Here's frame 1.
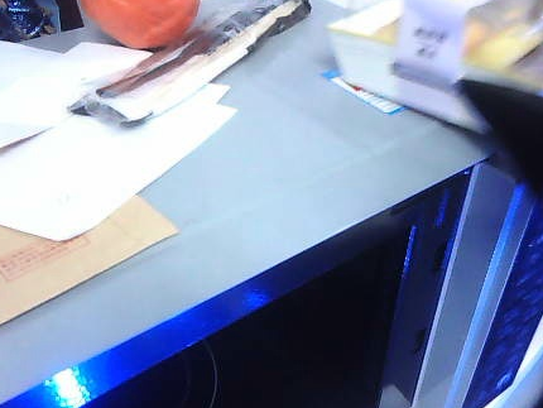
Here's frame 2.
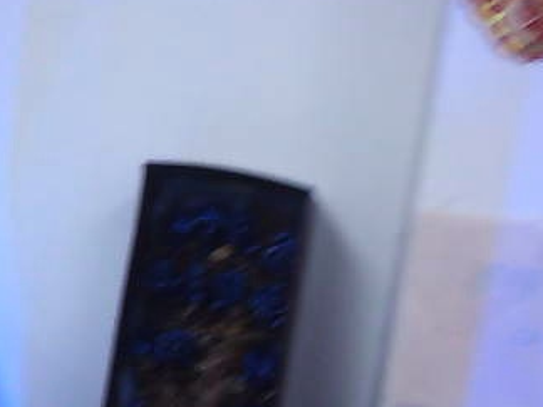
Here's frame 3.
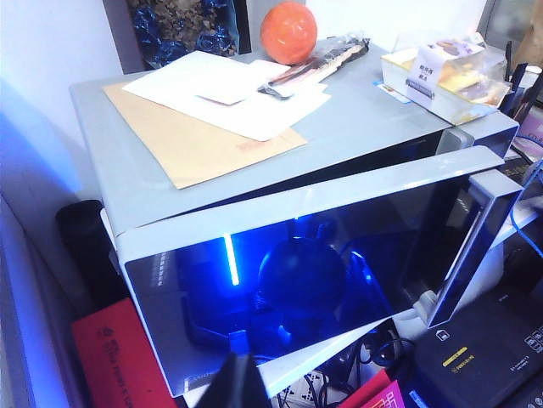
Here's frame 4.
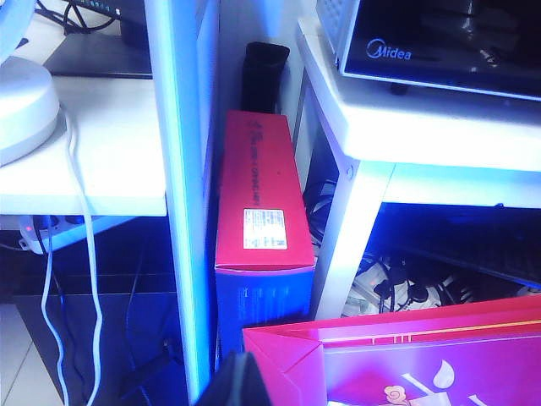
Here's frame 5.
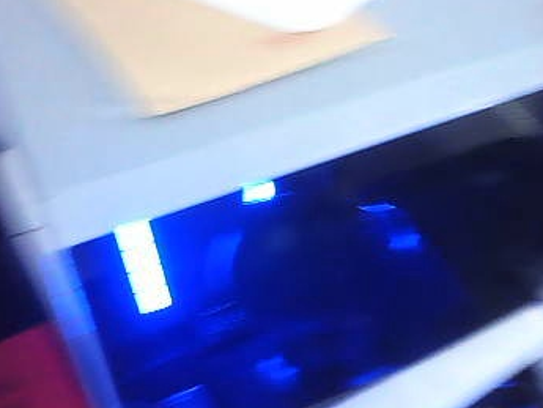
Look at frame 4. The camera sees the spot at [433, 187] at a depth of 0.408 m.
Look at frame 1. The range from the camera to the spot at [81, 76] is 0.356 m.
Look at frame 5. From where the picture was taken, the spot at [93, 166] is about 0.322 m away.
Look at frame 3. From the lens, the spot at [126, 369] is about 0.671 m away.
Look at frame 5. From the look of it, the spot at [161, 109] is 0.346 m from the camera.
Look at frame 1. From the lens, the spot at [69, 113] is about 0.320 m away.
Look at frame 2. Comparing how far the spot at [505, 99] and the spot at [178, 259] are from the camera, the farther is the spot at [178, 259].
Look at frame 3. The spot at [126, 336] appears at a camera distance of 0.713 m.
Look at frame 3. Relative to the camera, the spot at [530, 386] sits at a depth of 0.713 m.
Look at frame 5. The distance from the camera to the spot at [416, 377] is 0.551 m.
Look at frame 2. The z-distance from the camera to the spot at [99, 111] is 1.040 m.
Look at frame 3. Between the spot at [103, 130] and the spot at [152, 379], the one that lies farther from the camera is the spot at [152, 379].
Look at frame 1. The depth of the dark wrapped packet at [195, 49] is 0.371 m.
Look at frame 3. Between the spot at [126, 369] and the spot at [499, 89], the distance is 0.690 m.
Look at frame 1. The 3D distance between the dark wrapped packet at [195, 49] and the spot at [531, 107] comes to 0.209 m.
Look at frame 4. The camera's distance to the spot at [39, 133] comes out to 0.352 m.
